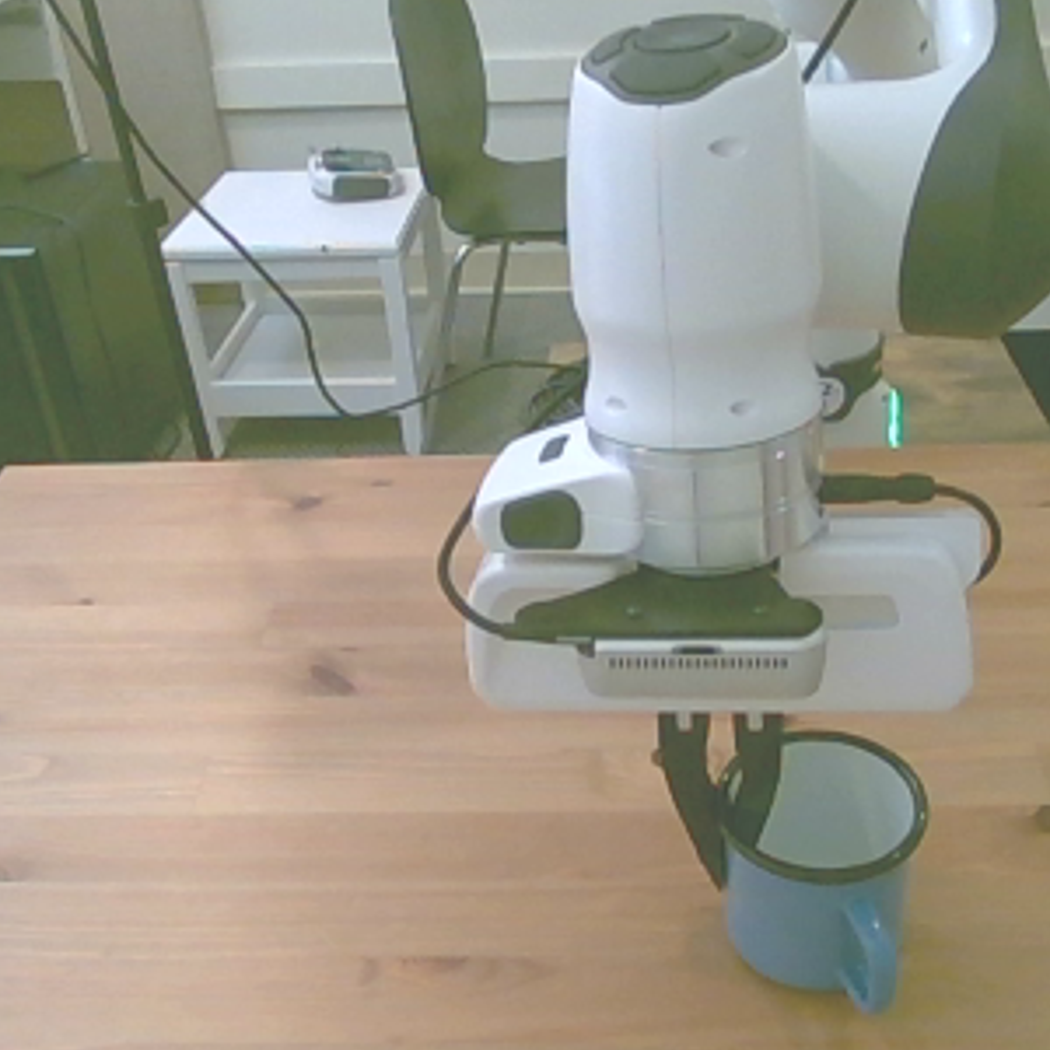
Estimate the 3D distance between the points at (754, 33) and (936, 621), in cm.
22.0
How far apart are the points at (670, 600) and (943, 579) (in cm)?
10.3
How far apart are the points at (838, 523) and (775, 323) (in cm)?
9.3
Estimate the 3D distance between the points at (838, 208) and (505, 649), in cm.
21.2
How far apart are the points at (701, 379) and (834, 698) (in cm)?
14.9
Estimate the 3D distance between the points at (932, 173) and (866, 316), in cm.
6.2
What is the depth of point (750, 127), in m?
0.430
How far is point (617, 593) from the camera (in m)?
0.534
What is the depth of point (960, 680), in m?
0.526
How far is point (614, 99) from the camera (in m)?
0.434
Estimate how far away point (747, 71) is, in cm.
42.8
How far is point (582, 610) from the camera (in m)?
0.540
